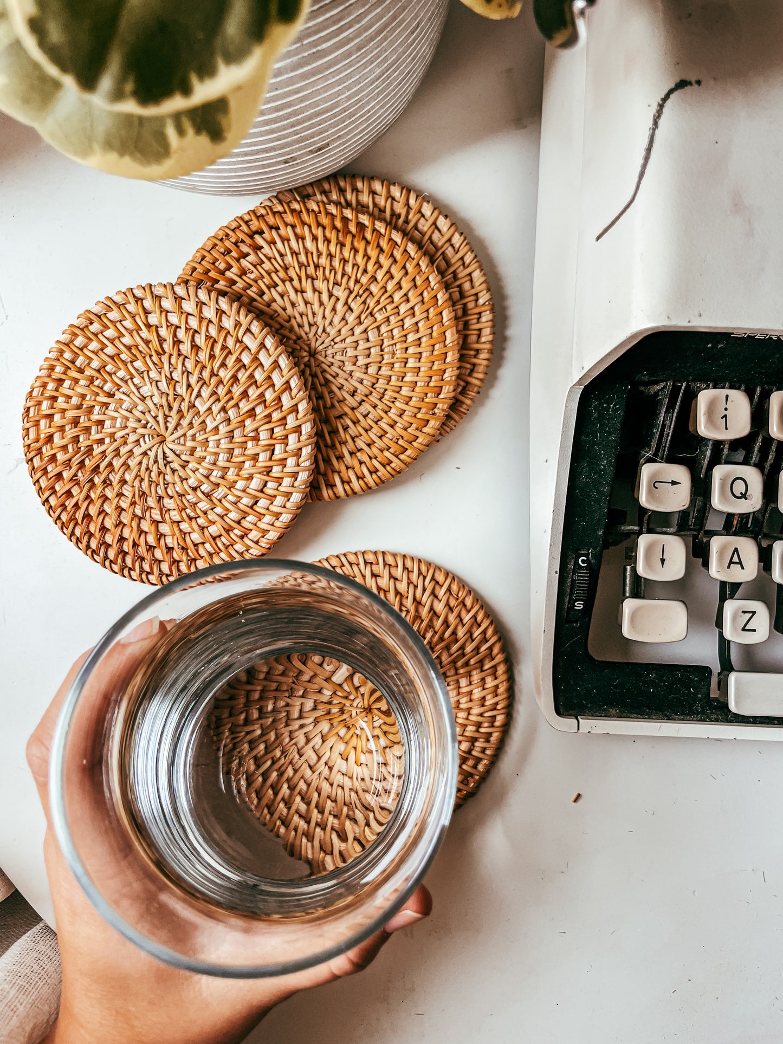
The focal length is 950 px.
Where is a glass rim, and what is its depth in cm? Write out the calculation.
Position in the image: (60, 753)
Endpoints: (142, 947), (342, 577)
Apparent size = sqrt((342 - 142)^2 + (947 - 577)^2) = 421 px
Actual size: about 8.4 cm
Distance = focal length * actual size / apparent size = 950 * 8.4 / 421 = 19.0 cm
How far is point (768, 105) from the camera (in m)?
0.19
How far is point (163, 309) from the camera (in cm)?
24.9
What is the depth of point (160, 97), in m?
0.14
